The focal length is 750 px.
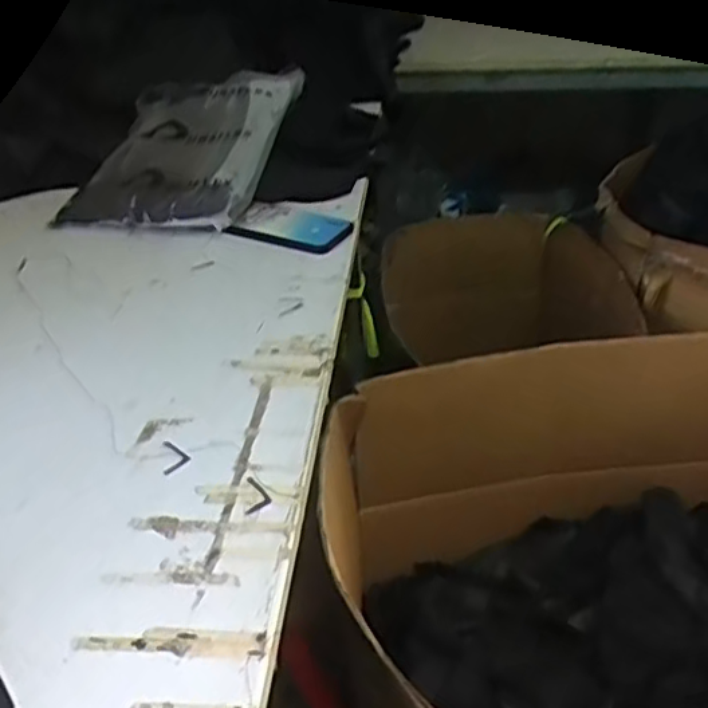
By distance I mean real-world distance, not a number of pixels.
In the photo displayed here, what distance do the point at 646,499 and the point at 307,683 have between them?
55.1cm

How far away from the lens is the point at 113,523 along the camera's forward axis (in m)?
0.563

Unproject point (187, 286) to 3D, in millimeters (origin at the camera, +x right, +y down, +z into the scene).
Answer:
(-184, -75, 833)

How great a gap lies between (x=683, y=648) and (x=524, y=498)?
288mm

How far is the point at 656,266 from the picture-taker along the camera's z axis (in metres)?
1.321

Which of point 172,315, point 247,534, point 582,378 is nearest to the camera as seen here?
point 247,534

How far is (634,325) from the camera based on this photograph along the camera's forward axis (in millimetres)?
1303

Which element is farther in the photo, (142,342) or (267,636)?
(142,342)

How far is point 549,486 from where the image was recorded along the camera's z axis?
1.134 metres

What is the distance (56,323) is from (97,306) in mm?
45

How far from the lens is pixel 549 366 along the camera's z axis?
1020 millimetres

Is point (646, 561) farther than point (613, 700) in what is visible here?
Yes

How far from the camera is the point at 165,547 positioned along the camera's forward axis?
54.5 cm

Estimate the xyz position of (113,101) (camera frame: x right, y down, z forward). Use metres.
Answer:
(-0.393, -0.413, 1.233)

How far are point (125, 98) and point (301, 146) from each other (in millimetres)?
305

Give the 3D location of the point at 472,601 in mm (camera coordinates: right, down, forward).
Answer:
(167, 349, 1063)

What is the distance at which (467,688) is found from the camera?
92.8 cm

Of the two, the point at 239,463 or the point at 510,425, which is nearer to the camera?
the point at 239,463

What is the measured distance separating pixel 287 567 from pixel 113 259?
19.59 inches

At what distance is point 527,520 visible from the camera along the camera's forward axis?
3.812 feet

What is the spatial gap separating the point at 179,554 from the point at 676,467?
895 mm

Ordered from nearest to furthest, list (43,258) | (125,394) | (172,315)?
1. (125,394)
2. (172,315)
3. (43,258)

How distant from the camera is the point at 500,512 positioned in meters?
1.158
